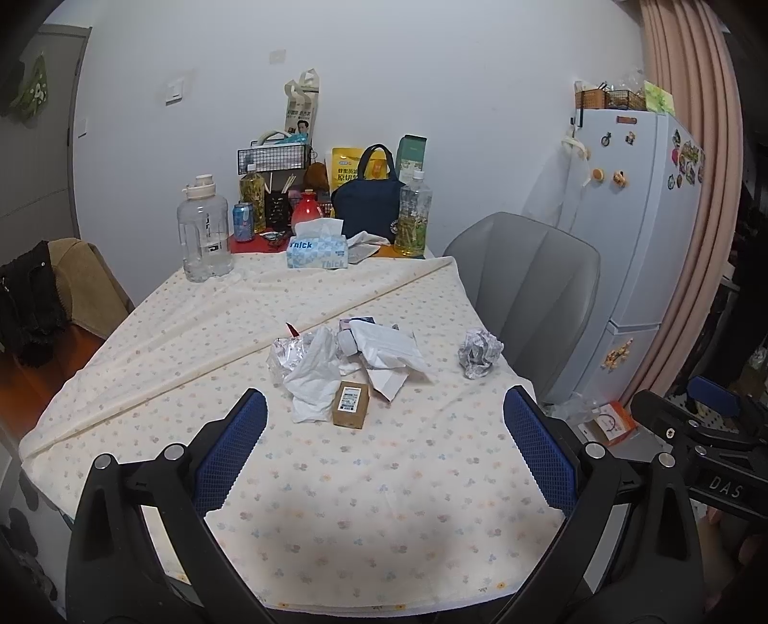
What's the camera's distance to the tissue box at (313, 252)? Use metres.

0.621 m

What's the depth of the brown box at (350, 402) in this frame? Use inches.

11.7 in

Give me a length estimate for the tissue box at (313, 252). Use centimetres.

13.4 cm

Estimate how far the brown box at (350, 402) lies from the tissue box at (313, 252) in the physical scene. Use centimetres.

40.7 cm

